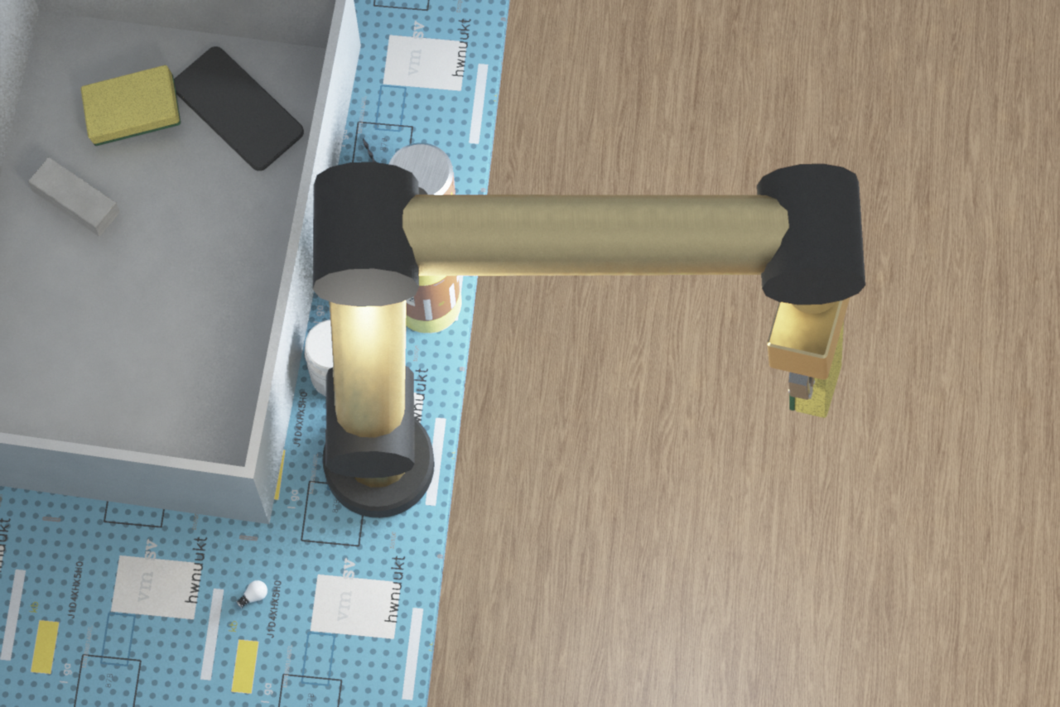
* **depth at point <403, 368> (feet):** 9.3
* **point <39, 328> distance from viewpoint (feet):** 10.6
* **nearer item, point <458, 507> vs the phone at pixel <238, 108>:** phone at pixel <238, 108>
